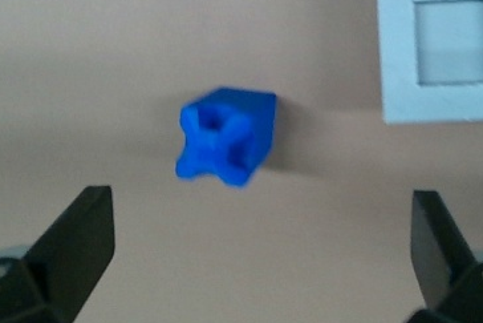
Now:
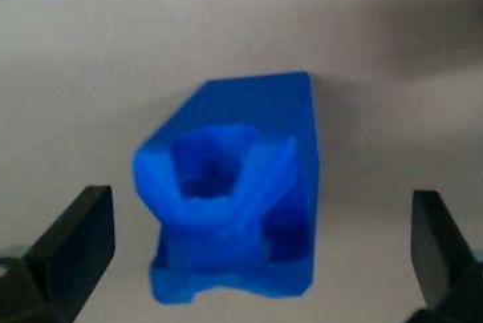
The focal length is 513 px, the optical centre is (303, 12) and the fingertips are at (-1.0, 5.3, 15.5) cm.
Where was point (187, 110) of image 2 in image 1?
[209, 97]
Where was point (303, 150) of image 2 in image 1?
[258, 125]
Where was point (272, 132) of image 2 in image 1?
[245, 112]
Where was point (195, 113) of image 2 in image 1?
[212, 98]
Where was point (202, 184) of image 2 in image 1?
[208, 126]
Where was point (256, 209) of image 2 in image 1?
[228, 141]
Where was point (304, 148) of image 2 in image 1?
[260, 125]
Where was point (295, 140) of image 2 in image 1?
[254, 118]
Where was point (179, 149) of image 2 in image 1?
[201, 111]
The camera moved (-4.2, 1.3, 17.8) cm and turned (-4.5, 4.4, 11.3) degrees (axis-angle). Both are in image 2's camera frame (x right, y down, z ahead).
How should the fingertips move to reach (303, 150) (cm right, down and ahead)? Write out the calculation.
In image 1: (258, 125)
Lens distortion: small
Corrected for the turn = (258, 125) rotated by (4.5, -4.4, -11.3) degrees = (238, 95)
Disparity in x = 238 - 303 = -65 px
Pixels from centre = 238 - 303 = -65 px
Depth = (focal length × move right - pixels from centre × move ahead) / disparity = (513 × (-4.2) - (-65) × 17.8) / (-65) = (-2154.6 - (-1157)) / (-65) = -997.6 / (-65) = 15.3 cm
Right of the camera = (x - centre x) × depth / focal length = (303 - 303) × 15.3 / 513 = 0.0 cm
Down from the camera = (y - centre y) × depth / focal length = (150 - 12) × 15.3 / 513 = 4.1 cm
Offset = (right, down, depth) - fingertips = (0.0, 4.1, 15.3) - (-1.0, 5.3, 15.5) = (1.0, -1.2, -0.2) cm
Between the fingers? maybe
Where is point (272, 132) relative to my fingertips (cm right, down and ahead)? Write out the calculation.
In image 1: (245, 112)
Lens distortion: small
Corrected for the turn = (245, 112) rotated by (4.5, -4.4, -11.3) degrees = (223, 85)
Disparity in x = 223 - 272 = -49 px
Pixels from centre = 223 - 303 = -80 px
Depth = (focal length × move right - pixels from centre × move ahead) / disparity = (513 × (-4.2) - (-80) × 17.8) / (-49) = (-2154.6 - (-1424)) / (-49) = -730.6 / (-49) = 14.9 cm
Right of the camera = (x - centre x) × depth / focal length = (272 - 303) × 14.9 / 513 = -0.9 cm
Down from the camera = (y - centre y) × depth / focal length = (132 - 12) × 14.9 / 513 = 3.5 cm
Offset = (right, down, depth) - fingertips = (-0.9, 3.5, 14.9) - (-1.0, 5.3, 15.5) = (0.1, -1.8, -0.6) cm
Between the fingers? no
